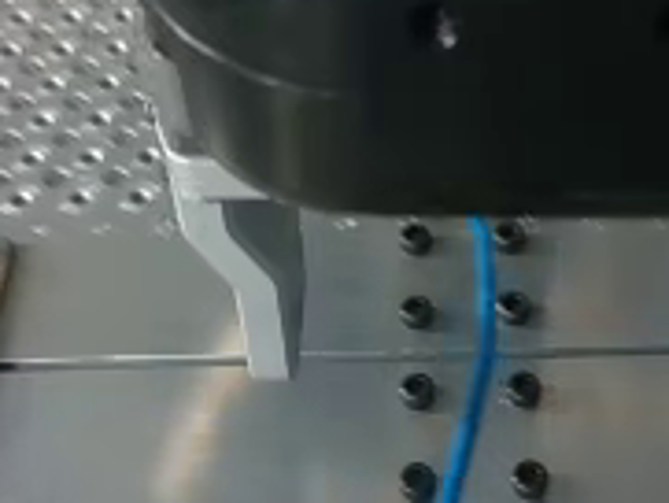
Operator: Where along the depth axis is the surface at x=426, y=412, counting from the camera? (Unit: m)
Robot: ~0.32 m
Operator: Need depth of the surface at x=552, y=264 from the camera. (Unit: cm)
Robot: ~35 cm
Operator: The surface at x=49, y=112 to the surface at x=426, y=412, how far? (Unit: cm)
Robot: ~19 cm
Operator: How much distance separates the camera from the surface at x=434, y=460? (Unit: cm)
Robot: ~31 cm
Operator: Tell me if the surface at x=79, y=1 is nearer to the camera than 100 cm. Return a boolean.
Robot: True
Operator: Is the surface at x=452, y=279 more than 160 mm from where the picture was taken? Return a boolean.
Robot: True
